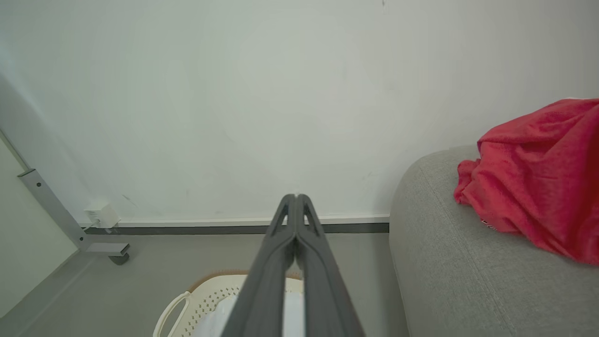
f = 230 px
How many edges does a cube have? Twelve edges
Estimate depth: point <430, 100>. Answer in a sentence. I'd say 50.0cm.
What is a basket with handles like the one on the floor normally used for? It is normally used for holding and carrying things such as laundry.
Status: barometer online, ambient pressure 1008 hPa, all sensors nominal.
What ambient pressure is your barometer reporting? The reported ambient pressure is 1008 hPa.
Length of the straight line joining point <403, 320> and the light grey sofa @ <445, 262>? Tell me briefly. Roughly 30.4cm.
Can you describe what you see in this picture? A red cloth lies on a grey upholstered piece of furniture by a plain pale wall, with a cream basket on the grey floor and my dark gripper in front.
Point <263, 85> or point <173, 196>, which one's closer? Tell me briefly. Should be point <263, 85>.
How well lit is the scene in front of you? It is evenly lit, with soft light and no harsh shadows.
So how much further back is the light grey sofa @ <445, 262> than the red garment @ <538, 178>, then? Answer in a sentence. My estimate is 6.8cm.
